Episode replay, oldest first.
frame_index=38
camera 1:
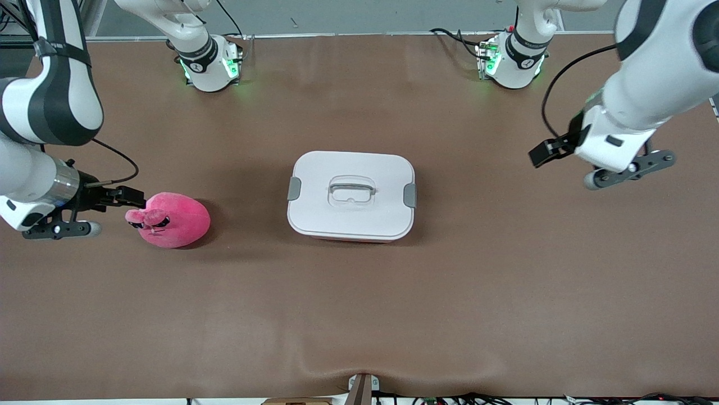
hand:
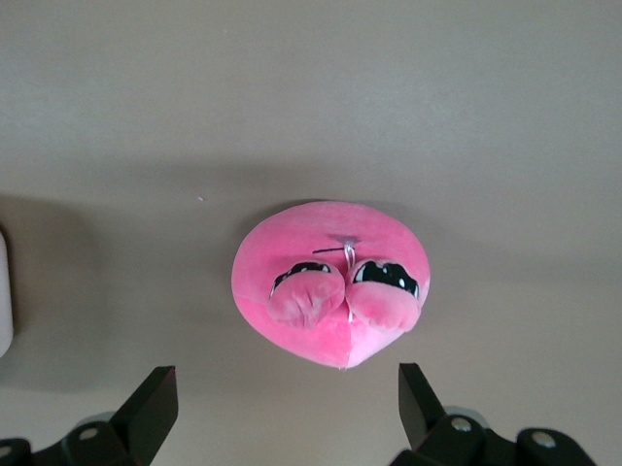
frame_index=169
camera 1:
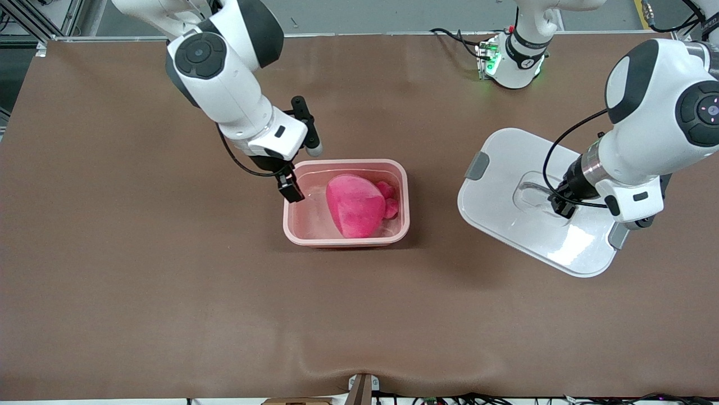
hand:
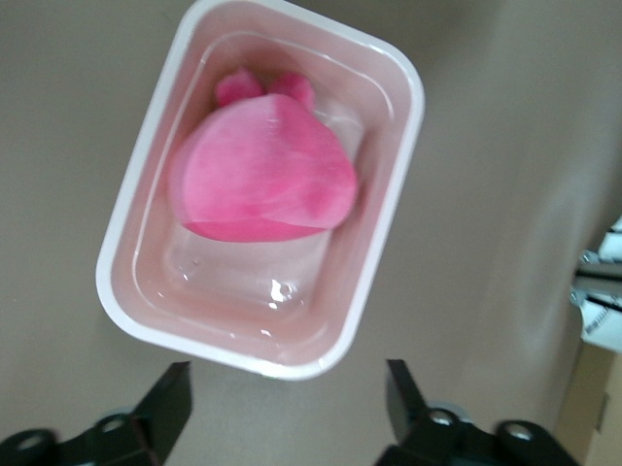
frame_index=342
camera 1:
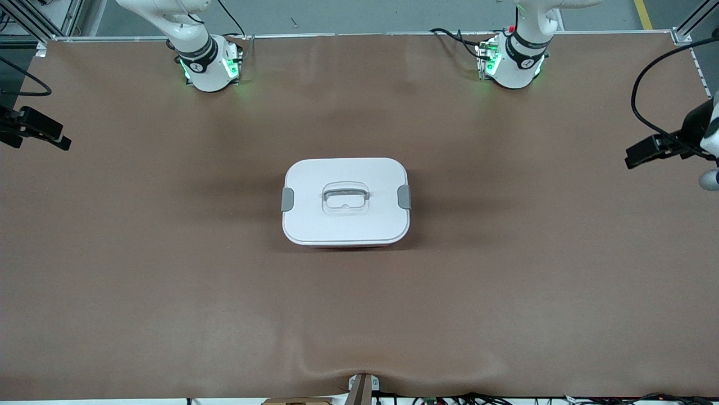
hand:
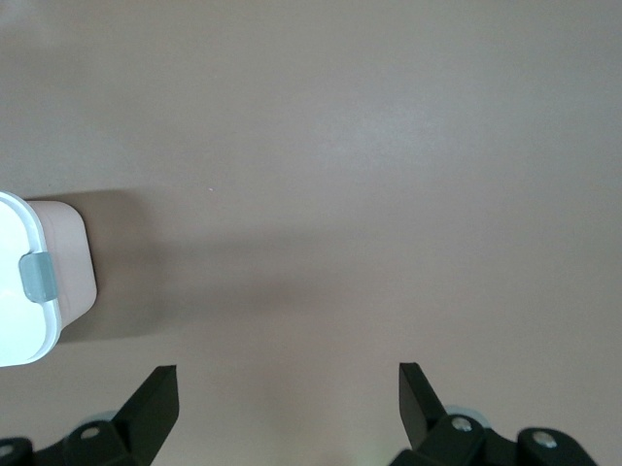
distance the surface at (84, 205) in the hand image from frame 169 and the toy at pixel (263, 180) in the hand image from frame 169 249 millimeters
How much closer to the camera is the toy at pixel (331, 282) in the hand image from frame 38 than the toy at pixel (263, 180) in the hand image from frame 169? 95 millimeters
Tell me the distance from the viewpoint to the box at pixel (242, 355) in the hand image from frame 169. 327 millimeters
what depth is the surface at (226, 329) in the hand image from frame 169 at 368 millimeters
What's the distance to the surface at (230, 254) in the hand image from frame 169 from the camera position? 438 millimeters
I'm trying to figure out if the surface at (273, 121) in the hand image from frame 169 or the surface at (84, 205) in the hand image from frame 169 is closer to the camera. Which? the surface at (273, 121) in the hand image from frame 169
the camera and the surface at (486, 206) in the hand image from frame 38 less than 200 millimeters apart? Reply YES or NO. NO
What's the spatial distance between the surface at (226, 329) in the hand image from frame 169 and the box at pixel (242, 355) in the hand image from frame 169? 49 millimeters
